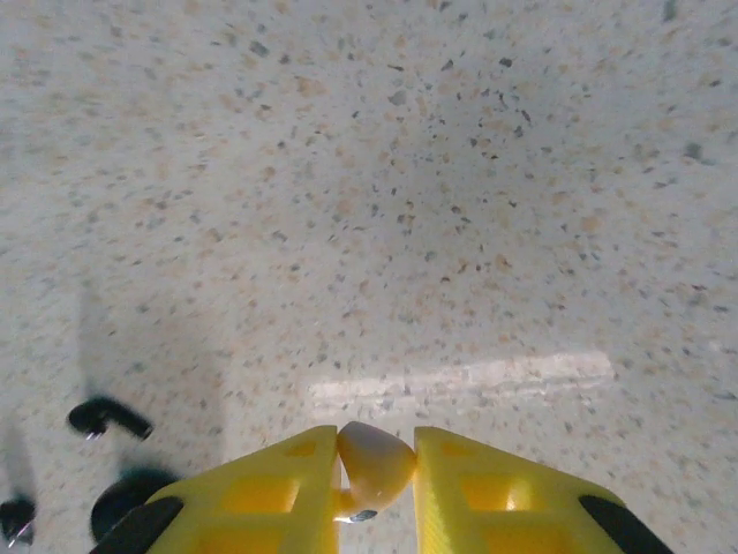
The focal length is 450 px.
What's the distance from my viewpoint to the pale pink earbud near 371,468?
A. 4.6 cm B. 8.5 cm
B.
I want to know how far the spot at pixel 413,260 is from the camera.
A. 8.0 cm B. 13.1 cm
B.
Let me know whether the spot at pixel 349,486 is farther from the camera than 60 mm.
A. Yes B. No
A.
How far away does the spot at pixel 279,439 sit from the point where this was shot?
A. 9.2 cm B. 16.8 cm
B.
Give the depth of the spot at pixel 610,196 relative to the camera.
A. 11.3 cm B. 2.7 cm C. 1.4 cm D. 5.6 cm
A.
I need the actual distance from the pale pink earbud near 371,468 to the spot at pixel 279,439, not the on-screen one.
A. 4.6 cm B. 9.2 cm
B.
